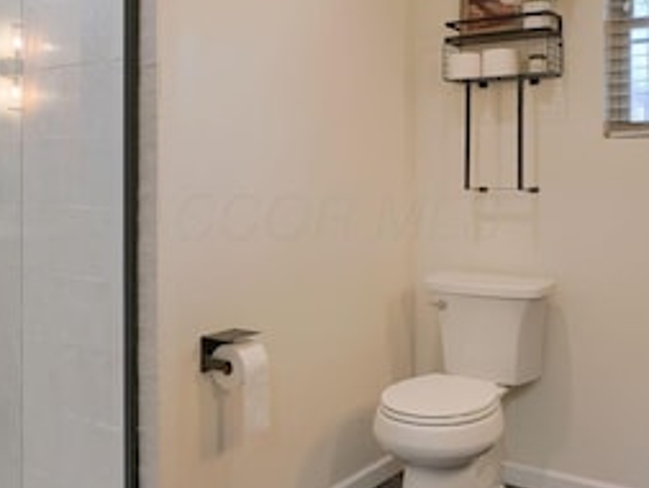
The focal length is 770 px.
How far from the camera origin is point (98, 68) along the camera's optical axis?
215 cm

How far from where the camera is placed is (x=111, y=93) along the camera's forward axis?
2.12 metres

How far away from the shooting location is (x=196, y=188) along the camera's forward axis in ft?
7.19

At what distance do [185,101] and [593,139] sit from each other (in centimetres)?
149

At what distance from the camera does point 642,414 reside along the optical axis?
2719 millimetres

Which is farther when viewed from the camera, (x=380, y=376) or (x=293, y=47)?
(x=380, y=376)

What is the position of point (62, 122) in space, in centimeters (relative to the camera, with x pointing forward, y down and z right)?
(225, -36, -76)

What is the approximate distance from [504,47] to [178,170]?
4.55 feet

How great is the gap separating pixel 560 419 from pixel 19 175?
2.07m

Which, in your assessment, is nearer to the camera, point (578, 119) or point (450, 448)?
point (450, 448)

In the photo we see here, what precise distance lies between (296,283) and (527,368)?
0.90 metres

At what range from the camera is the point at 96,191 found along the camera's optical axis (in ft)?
7.07

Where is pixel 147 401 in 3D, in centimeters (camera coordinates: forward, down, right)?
(207, 42, -47)

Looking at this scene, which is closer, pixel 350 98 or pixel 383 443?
pixel 383 443

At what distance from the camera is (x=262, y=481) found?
247 centimetres

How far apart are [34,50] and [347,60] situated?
3.58 ft

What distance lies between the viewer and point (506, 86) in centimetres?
292

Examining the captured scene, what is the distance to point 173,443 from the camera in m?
2.11

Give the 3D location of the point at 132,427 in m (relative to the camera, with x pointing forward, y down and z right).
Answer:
(2.10, 0.49, -0.52)

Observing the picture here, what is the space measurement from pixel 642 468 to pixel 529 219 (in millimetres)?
963

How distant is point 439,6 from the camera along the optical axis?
3078 mm
